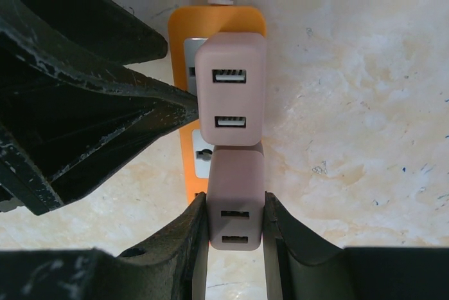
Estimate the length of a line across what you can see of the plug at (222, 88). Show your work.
Real span ~ 2.5 cm
Opposite edges: (196, 88), (264, 89)
Span in the image = sqrt((264 - 196)**2 + (89 - 88)**2) = 68 px
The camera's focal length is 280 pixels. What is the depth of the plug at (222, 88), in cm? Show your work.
Distance from the camera = focal length * real span / span in the image = 280 * 2.5 / 68 = 10.3 cm
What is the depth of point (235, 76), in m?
0.100
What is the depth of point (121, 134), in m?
0.122
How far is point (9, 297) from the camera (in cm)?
3.0
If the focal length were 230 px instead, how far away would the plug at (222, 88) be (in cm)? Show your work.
Distance from the camera = focal length * real span / span in the image = 230 * 2.5 / 68 = 8.5 cm
